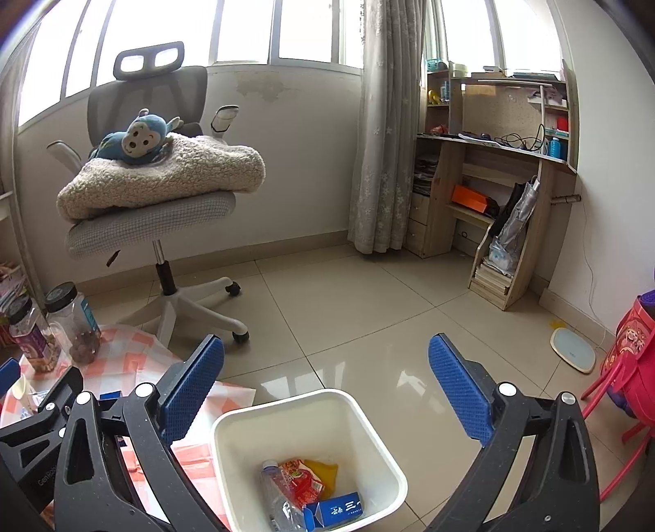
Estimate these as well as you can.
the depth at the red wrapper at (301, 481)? 31.8 centimetres.
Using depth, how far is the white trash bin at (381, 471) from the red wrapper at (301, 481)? 15.4 centimetres.
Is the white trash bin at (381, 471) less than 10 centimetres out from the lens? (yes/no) No.
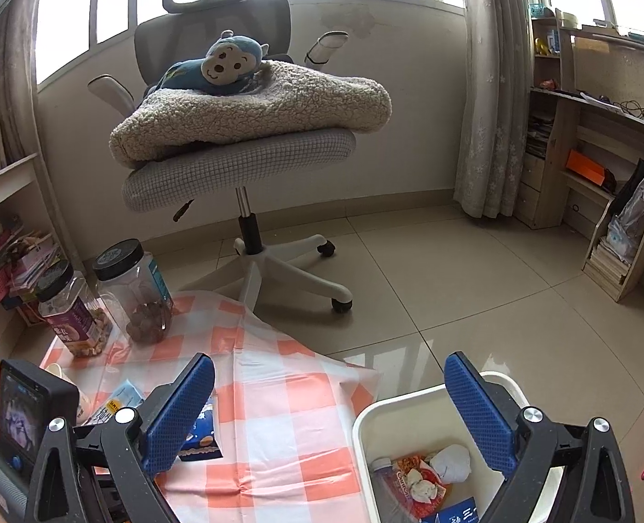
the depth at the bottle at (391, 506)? 31.4 centimetres.
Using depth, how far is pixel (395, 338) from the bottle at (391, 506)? 45.7 centimetres.
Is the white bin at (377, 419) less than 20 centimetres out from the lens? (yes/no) No.
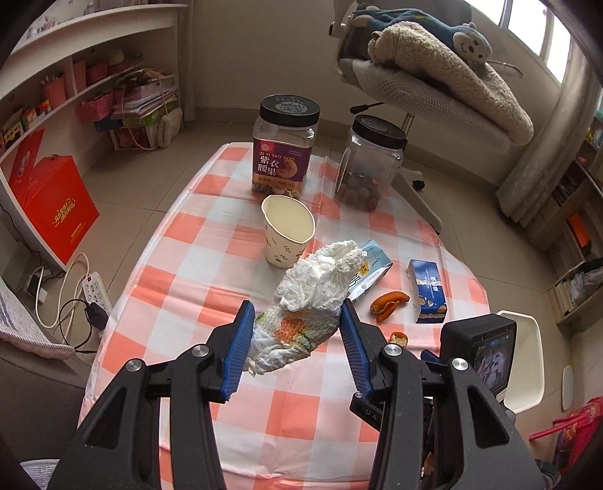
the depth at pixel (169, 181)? 81.6 centimetres.
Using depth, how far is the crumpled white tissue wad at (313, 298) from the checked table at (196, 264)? 25.9 centimetres.
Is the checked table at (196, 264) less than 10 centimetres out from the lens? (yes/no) No.
